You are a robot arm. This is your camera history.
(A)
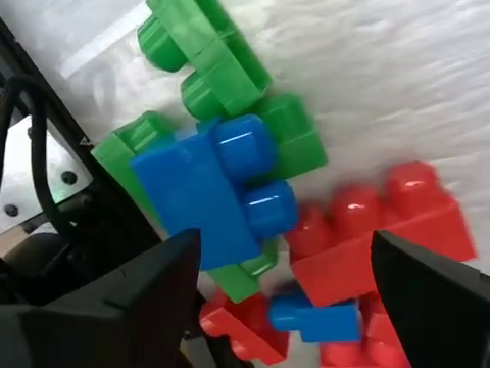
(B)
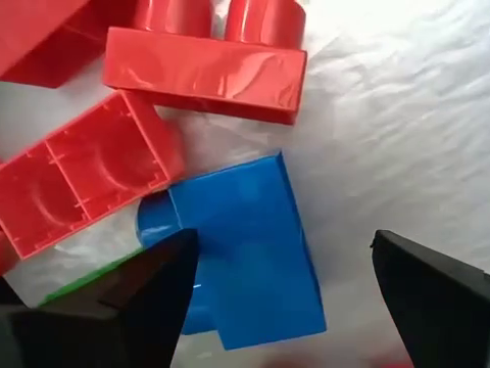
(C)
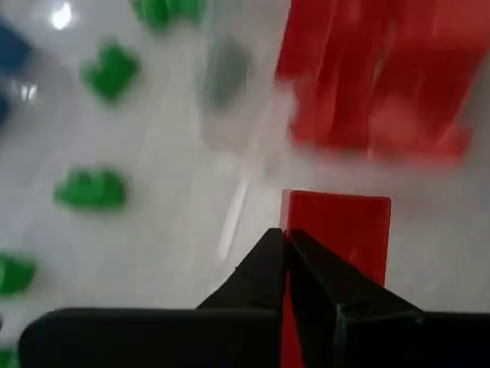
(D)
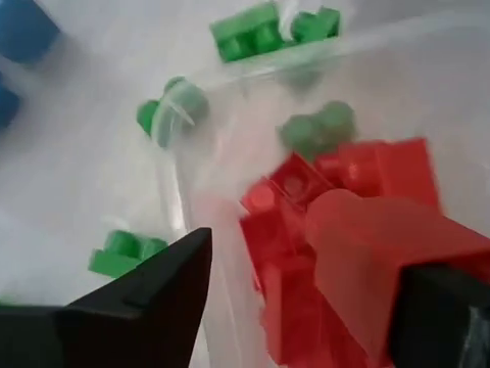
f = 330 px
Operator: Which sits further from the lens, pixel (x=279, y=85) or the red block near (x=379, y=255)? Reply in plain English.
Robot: Of the two, the red block near (x=379, y=255) and pixel (x=279, y=85), the farther is pixel (x=279, y=85).
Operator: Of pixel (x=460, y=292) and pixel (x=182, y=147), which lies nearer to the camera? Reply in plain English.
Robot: Pixel (x=460, y=292) and pixel (x=182, y=147) differ in depth, and the closer of them is pixel (x=460, y=292).
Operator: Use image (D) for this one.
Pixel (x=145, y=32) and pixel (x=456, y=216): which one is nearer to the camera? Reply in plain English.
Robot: Out of pixel (x=145, y=32) and pixel (x=456, y=216), closest to the camera is pixel (x=456, y=216).
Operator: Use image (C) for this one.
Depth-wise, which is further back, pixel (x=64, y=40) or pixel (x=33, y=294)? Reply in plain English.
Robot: Of pixel (x=64, y=40) and pixel (x=33, y=294), the camera is farther from pixel (x=64, y=40).
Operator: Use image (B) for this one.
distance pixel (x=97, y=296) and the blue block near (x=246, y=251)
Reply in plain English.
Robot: The 3D distance between pixel (x=97, y=296) and the blue block near (x=246, y=251) comes to 2.2 in.
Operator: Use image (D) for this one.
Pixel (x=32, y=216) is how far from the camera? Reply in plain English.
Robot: The distance between the lens and pixel (x=32, y=216) is 12.8 in.
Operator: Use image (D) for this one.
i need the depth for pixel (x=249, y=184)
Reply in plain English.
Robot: The depth at pixel (x=249, y=184) is 12.2 in.
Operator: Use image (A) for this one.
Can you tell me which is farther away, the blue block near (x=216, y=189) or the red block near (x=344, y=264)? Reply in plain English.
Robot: Measured from the camera, the farther of the blue block near (x=216, y=189) and the red block near (x=344, y=264) is the red block.
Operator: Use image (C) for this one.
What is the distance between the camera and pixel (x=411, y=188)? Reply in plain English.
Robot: The z-distance from the camera to pixel (x=411, y=188) is 10.5 in.
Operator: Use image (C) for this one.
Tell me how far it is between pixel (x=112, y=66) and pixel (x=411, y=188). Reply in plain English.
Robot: The Euclidean distance from pixel (x=112, y=66) to pixel (x=411, y=188) measures 12.8 in.
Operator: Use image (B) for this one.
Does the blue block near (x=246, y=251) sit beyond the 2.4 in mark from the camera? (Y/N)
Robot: Y
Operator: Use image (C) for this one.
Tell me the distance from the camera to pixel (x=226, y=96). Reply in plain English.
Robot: The estimated depth of pixel (x=226, y=96) from the camera is 13.6 in.
